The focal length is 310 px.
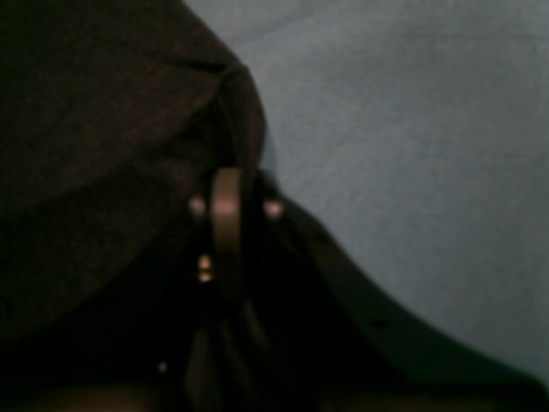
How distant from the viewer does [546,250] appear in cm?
10.7

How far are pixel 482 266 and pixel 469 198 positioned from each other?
2.3cm

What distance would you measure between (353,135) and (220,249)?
6.7 cm

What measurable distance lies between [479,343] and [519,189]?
53 millimetres

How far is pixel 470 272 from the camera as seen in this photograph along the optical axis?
109 millimetres

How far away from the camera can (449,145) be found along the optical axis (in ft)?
0.389

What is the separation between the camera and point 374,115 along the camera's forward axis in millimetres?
123

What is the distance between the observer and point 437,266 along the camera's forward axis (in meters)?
0.110

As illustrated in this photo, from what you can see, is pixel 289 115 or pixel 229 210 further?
pixel 289 115

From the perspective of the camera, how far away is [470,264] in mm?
110

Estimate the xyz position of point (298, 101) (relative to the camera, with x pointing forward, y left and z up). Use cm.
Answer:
(12.8, -0.9, 4.2)

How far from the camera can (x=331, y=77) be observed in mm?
129

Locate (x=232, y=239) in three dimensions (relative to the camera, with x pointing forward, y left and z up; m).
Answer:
(0.093, 0.013, -0.010)

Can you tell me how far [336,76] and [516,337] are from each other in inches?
4.23

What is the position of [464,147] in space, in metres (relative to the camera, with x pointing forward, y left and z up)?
(0.118, -0.067, 0.021)

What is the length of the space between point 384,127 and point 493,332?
0.249 ft

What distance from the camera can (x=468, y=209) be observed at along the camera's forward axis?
0.114 meters

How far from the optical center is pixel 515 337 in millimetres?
102

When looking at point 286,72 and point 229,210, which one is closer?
point 229,210
